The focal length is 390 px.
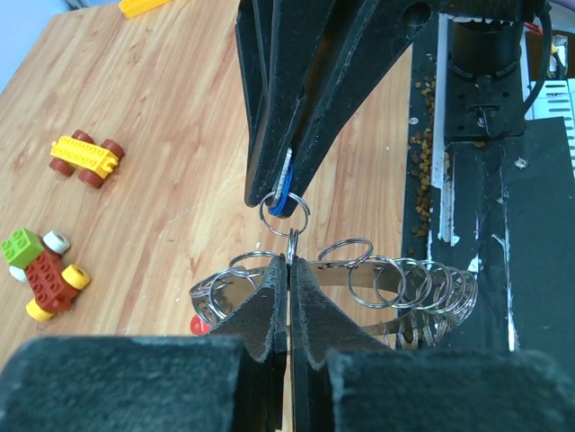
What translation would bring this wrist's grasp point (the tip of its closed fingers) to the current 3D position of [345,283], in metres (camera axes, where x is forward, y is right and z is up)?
(0.007, 0.022, -0.009)

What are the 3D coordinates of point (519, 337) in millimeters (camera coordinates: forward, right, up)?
(280, 171, -90)

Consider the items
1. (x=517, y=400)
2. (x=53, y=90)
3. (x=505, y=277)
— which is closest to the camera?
(x=517, y=400)

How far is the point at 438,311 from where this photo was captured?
171mm

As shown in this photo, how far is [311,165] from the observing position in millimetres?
133

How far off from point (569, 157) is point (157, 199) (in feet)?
1.371

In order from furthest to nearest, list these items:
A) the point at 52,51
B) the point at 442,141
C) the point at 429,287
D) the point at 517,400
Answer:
the point at 52,51, the point at 442,141, the point at 429,287, the point at 517,400

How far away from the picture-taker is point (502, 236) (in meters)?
0.319

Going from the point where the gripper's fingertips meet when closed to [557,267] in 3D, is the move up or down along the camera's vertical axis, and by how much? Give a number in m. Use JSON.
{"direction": "down", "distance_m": 0.021}

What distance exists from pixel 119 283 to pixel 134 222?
74 millimetres

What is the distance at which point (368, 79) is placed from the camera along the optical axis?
11.6 centimetres

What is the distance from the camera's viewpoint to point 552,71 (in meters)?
0.397

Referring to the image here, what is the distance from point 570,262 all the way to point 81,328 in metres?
0.453

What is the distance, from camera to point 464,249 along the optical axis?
0.325m

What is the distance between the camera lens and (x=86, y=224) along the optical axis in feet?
1.546

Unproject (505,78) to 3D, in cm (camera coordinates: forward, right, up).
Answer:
(38.5, 21.9, 13.8)

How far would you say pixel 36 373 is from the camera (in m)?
0.032

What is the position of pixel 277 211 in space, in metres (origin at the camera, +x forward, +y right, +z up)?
(0.140, -0.004, 0.002)

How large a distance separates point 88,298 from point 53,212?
0.150 metres

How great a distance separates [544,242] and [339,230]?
16.9cm

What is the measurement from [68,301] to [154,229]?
0.371 ft

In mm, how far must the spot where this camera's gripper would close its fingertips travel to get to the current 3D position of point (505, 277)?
233

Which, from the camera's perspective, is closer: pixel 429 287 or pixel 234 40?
pixel 429 287

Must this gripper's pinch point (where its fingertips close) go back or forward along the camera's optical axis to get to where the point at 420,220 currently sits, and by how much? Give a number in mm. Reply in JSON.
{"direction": "forward", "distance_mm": 209}

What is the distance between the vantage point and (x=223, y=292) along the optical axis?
170 mm

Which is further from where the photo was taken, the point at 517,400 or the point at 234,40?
the point at 234,40

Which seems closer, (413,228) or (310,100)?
(310,100)
